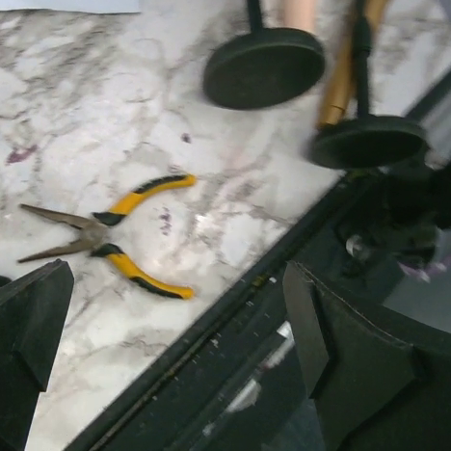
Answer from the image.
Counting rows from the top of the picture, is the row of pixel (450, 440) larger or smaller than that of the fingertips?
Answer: Larger.
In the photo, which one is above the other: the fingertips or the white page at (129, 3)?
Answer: The white page at (129, 3).
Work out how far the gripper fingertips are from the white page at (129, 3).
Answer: 30.3 centimeters.
